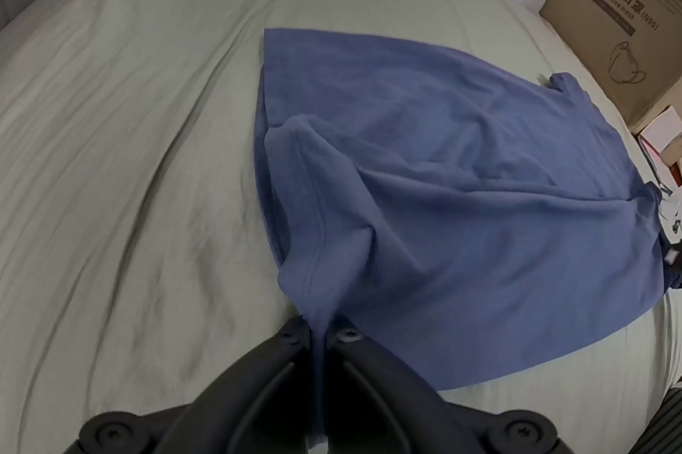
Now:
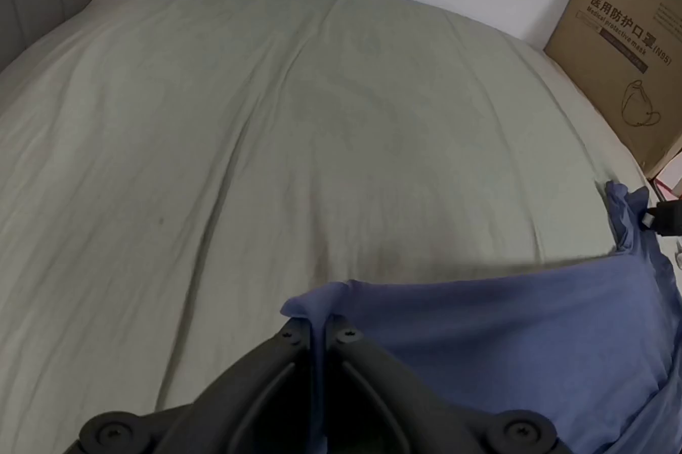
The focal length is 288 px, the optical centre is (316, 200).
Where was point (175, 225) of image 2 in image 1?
[195, 67]
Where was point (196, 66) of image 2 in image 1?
out of view
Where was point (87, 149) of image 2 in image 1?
[124, 34]
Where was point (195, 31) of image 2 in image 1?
out of view
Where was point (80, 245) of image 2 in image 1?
[117, 84]
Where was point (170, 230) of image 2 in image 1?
[190, 70]
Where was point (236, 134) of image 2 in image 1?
[245, 22]
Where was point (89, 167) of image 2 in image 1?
[127, 43]
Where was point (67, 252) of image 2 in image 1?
[105, 89]
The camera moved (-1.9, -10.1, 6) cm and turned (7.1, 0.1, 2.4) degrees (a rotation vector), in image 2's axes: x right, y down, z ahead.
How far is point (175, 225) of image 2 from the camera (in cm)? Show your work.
In image 1: (195, 67)
Lens distortion: too large to triangulate
Estimated depth ≈ 17.7 cm
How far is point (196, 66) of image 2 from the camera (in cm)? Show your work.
In image 1: out of view, so can't triangulate
Estimated depth ≈ 29.3 cm
